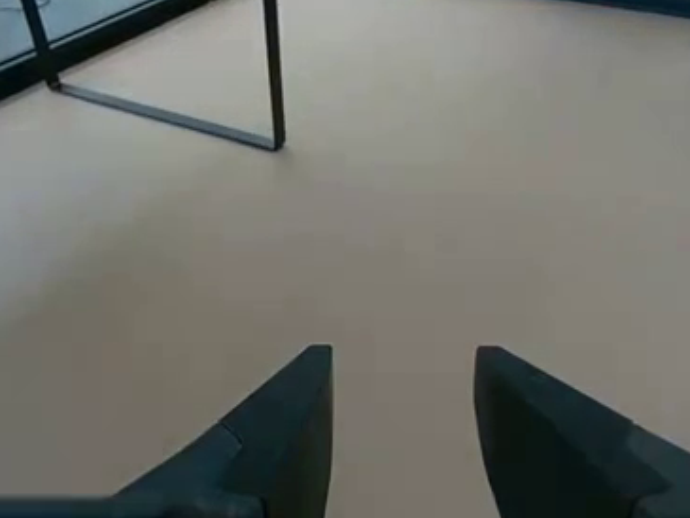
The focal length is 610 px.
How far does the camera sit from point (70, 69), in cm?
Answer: 47.6
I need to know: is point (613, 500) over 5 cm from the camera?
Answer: yes
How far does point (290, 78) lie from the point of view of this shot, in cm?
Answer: 44.9
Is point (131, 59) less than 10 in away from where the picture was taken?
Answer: no
